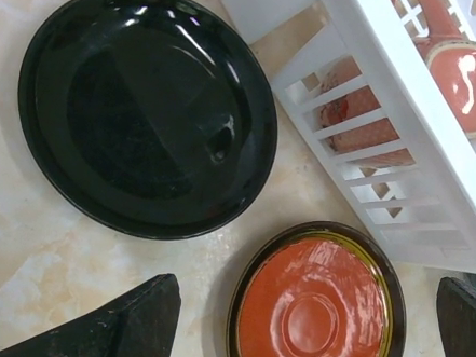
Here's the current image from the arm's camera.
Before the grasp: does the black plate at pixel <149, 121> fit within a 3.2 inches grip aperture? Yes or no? No.
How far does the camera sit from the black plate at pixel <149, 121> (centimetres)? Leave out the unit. 27.7
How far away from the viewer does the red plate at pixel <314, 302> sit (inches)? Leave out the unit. 12.6
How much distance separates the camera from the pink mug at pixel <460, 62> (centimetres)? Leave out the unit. 23.4
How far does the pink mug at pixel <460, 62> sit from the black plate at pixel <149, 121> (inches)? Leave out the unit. 7.0
